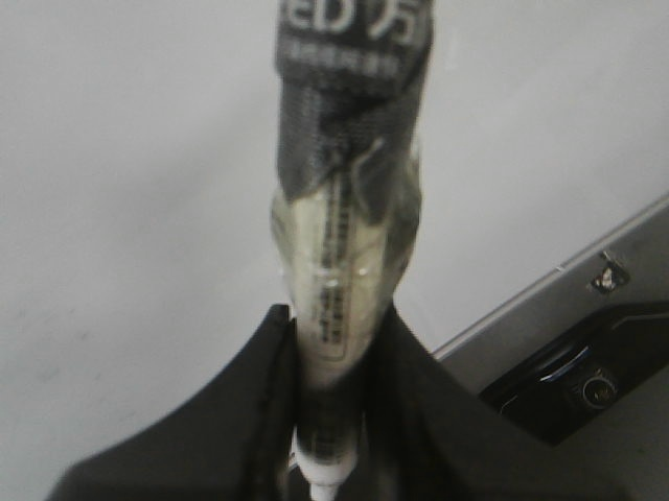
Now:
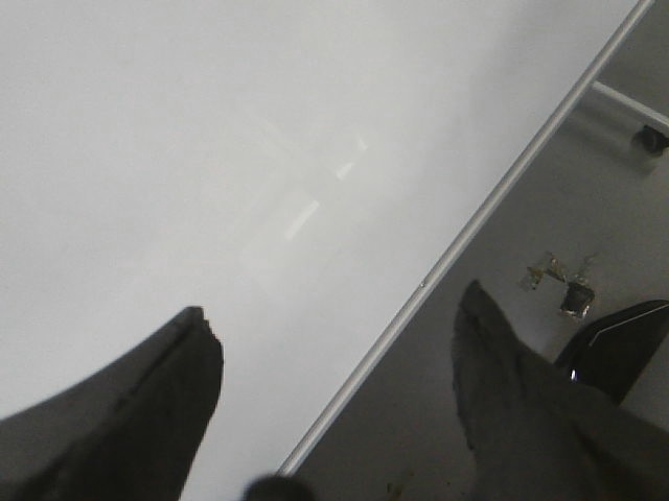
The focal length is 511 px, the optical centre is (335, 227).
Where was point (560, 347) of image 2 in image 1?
[578, 318]
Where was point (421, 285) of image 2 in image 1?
[556, 266]
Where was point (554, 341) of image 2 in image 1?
[573, 312]
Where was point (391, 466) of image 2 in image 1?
hidden
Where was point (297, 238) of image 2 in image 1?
[476, 192]
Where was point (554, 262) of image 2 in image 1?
hidden
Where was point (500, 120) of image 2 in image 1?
out of view
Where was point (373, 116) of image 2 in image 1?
[625, 63]
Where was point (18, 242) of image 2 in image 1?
[190, 129]
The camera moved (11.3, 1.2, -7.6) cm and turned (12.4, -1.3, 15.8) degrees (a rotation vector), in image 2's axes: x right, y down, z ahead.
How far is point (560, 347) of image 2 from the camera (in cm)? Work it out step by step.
Match in image 1: (578, 318)
Lens distortion: small
Corrected for the turn = (578, 318) rotated by (-12.4, 1.3, -15.8) degrees = (637, 361)
Disparity in x = 637 - 560 = 77 px
Pixels from centre = 637 - 335 = 302 px
Depth = (focal length * move right - pixels from centre * move ahead) / disparity = (511 * 11.3 - 302 * (-7.6)) / 77 = (5774.3 - (-2295.2)) / 77 = 8069.5 / 77 = 104.8 cm
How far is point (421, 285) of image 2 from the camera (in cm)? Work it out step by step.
Match in image 1: (556, 266)
Lens distortion: small
Corrected for the turn = (556, 266) rotated by (-12.4, 1.3, -15.8) degrees = (594, 313)
Disparity in x = 594 - 421 = 173 px
Pixels from centre = 594 - 335 = 259 px
Depth = (focal length * move right - pixels from centre * move ahead) / disparity = (511 * 11.3 - 259 * (-7.6)) / 173 = (5774.3 - (-1968.4)) / 173 = 7742.7 / 173 = 44.8 cm
